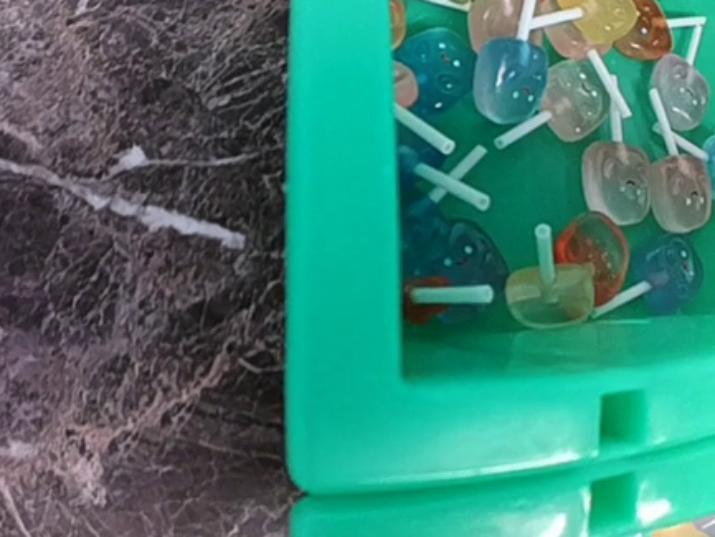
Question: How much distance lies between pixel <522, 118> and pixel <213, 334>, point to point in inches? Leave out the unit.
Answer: 4.0

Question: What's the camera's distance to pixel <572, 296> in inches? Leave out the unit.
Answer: 5.1

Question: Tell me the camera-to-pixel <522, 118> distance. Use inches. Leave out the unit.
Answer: 5.2

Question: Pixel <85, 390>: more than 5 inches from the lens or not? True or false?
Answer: true

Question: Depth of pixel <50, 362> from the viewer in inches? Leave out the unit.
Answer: 6.0

